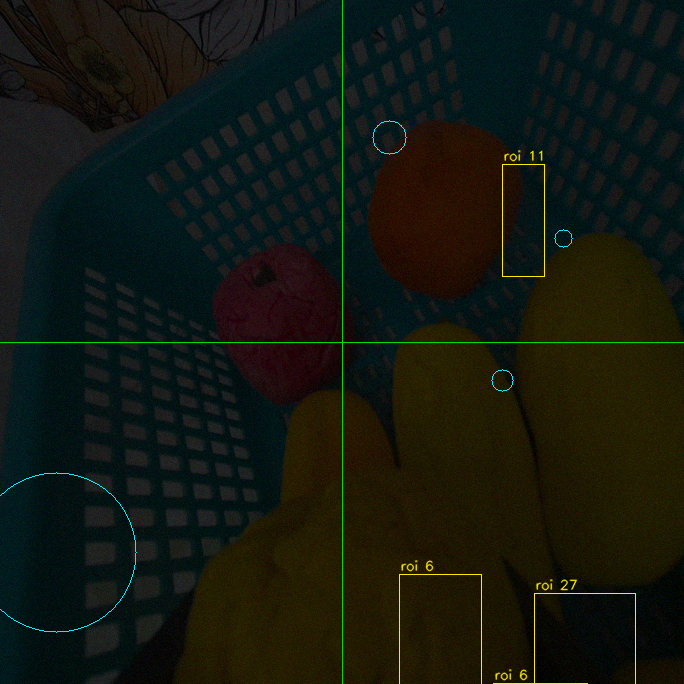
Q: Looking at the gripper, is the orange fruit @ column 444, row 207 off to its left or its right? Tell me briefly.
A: Right.
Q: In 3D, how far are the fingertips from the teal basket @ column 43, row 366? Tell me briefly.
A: Looks like 12.1 centimeters.
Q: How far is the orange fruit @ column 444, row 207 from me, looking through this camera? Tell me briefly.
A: I'd say 15.4 centimeters.
